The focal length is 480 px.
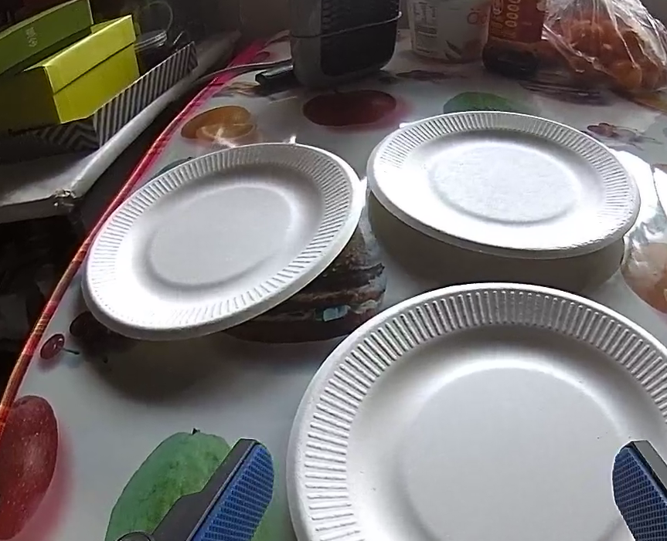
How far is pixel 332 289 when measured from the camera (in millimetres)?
247

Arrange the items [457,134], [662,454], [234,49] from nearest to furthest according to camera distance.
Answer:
[662,454] < [457,134] < [234,49]

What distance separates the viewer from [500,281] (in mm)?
235

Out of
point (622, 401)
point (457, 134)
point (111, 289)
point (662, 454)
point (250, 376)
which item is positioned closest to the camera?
point (662, 454)

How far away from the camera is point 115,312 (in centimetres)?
23.1

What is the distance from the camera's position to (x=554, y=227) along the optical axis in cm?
25.1

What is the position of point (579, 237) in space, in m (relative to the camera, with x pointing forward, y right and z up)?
(0.233, 0.132, 0.020)

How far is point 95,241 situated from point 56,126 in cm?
24.0

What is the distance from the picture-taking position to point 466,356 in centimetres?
20.2

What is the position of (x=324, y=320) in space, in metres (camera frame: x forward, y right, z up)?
(0.232, -0.004, -0.024)

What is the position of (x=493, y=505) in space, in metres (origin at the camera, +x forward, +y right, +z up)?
(0.153, 0.056, -0.087)

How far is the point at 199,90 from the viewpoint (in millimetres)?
529

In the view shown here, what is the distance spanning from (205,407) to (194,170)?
19.1cm

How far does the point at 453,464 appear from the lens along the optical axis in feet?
0.548

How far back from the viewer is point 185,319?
0.220 meters

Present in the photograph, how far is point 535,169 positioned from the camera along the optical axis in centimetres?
30.2

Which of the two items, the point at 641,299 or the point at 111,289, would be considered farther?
the point at 111,289

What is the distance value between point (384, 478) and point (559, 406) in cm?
8.0

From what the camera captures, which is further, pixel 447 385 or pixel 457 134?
pixel 457 134

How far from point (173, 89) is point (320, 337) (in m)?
0.464

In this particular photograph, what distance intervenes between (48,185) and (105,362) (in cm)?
26.6

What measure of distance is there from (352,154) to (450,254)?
0.420 ft

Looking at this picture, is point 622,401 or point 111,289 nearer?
point 622,401
